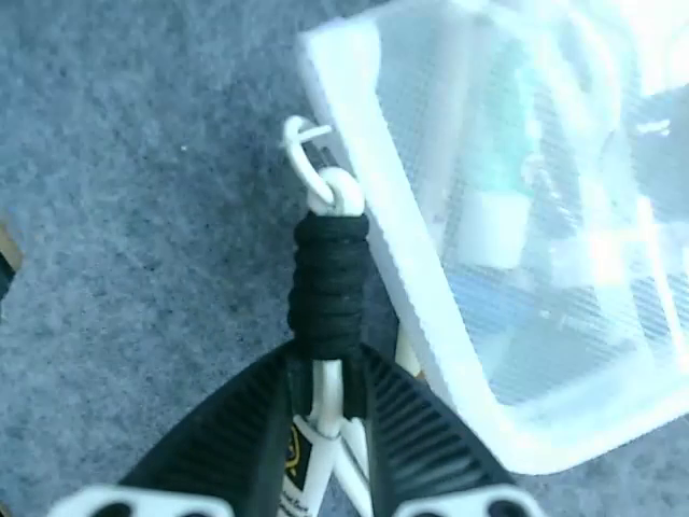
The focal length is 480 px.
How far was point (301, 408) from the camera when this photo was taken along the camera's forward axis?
0.117 metres

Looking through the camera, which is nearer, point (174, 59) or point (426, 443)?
point (426, 443)

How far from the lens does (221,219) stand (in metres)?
0.156

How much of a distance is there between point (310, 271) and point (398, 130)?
0.060 meters

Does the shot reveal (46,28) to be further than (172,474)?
Yes

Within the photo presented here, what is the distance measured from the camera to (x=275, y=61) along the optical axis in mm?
151

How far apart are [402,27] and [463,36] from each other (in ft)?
0.062

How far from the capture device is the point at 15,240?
15.4 centimetres

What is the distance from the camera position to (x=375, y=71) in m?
0.148

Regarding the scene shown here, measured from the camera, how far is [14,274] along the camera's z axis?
155 mm

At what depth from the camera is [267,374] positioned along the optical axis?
0.111 meters

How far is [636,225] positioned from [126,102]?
6.59 inches

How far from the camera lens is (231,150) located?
0.503 ft

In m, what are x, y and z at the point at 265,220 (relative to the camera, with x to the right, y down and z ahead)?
(-0.030, -0.013, 0.156)

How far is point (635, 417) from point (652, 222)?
65mm

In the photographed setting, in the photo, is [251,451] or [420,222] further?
[420,222]

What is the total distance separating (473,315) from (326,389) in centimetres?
6.1

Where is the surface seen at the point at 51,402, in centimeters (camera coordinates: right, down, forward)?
(-10.1, 4.7, 16.1)

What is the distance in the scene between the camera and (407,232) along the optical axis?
0.479 feet

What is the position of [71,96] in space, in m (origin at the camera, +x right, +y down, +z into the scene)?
(-0.088, -0.050, 0.149)

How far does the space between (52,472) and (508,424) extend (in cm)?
15.4
